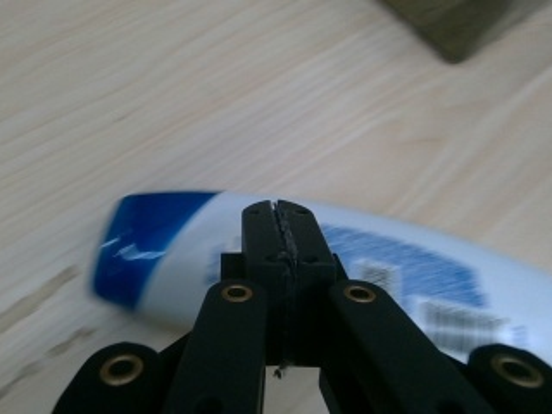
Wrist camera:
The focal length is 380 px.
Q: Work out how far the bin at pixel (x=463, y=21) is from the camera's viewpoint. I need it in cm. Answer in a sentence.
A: The camera sees the bin at pixel (x=463, y=21) at a depth of 20.4 centimetres.
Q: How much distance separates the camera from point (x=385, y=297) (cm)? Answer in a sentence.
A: The distance between the lens and point (x=385, y=297) is 7.3 centimetres.
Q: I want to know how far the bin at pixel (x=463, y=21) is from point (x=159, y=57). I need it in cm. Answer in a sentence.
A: The direct distance between the bin at pixel (x=463, y=21) and point (x=159, y=57) works out to 16.3 centimetres.
